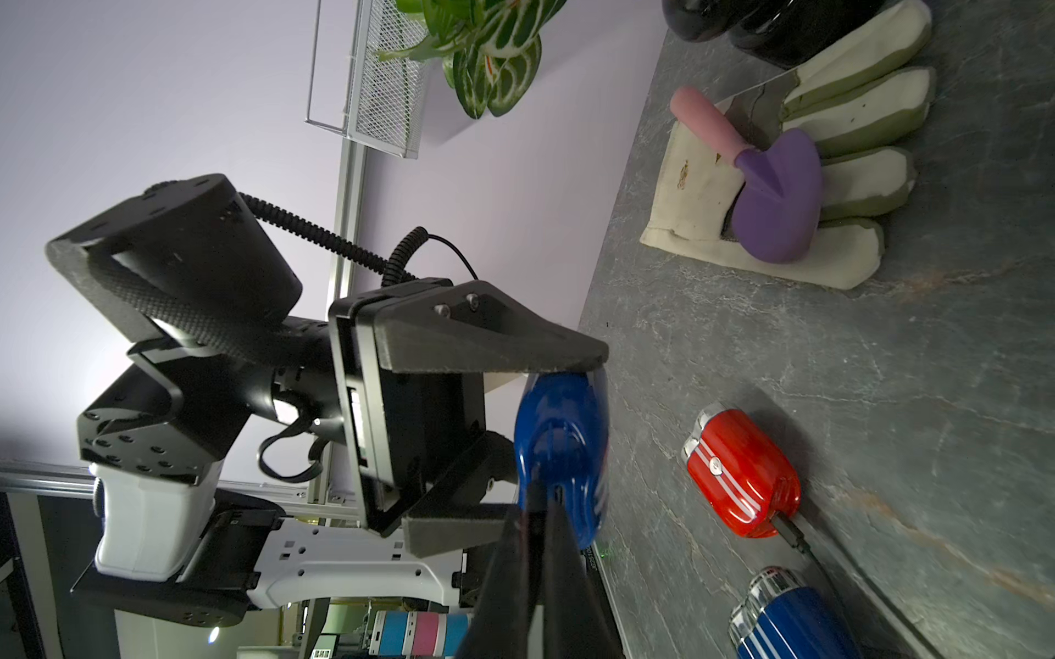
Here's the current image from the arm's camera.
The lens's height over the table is 21 centimeters.
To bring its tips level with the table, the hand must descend 18 centimeters.
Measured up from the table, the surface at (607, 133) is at 3 centimeters.
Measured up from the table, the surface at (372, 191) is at 35 centimeters.
